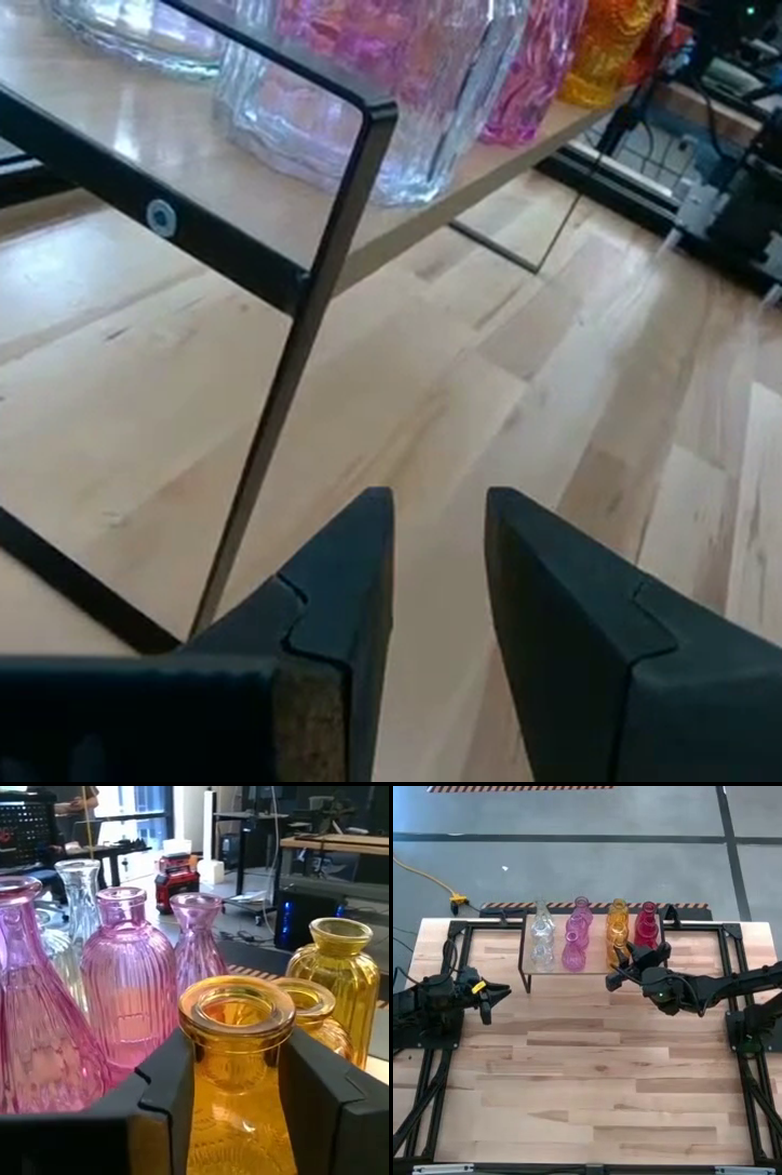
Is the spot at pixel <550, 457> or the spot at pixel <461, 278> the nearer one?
the spot at pixel <550, 457>
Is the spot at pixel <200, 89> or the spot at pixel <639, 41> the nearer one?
the spot at pixel <200, 89>
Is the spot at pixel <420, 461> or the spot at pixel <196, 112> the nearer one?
the spot at pixel <196, 112>
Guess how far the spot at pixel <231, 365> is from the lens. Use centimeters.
approximately 33.3 cm
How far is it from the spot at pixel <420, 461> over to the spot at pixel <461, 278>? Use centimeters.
approximately 19.4 cm
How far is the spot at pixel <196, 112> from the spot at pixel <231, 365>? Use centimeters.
approximately 17.5 cm
